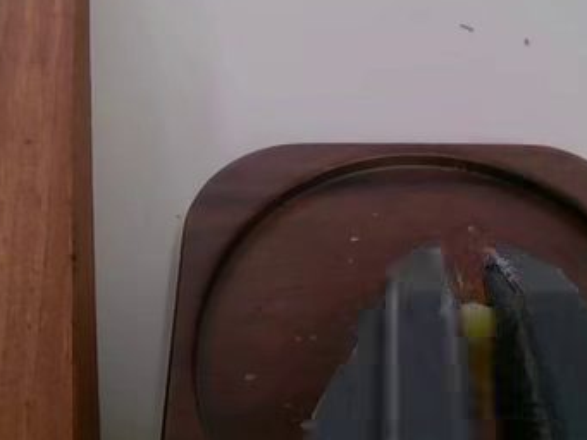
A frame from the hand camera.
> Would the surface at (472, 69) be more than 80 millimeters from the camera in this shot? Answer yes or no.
yes
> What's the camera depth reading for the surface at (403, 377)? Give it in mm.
~67 millimeters
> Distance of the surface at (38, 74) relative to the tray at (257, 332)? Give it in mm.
~78 millimeters
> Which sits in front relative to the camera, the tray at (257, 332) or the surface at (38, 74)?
the tray at (257, 332)
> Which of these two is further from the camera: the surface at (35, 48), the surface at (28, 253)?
the surface at (35, 48)
